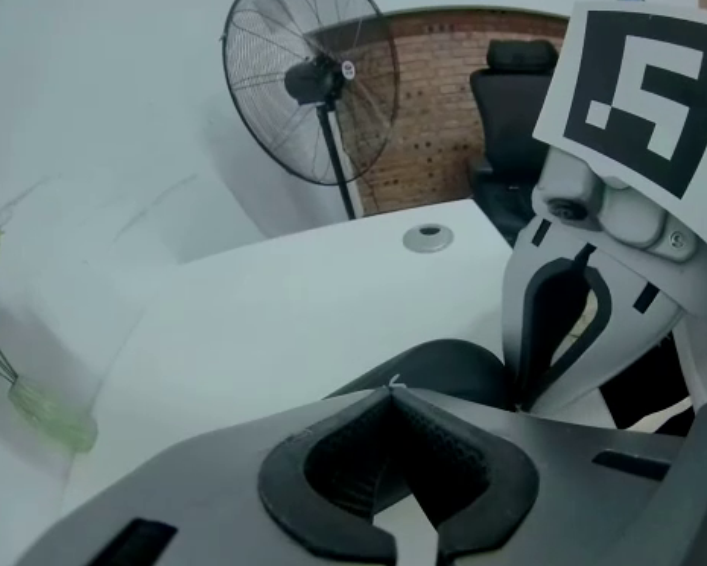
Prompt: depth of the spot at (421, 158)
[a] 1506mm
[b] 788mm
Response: [a]

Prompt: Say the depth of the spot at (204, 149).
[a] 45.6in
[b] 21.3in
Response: [b]

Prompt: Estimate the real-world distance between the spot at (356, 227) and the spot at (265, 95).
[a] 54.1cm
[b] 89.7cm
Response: [a]

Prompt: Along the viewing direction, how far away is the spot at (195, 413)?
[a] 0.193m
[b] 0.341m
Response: [a]

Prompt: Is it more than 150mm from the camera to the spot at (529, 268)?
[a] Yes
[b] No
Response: [b]

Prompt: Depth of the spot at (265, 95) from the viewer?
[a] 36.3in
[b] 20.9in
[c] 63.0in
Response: [b]

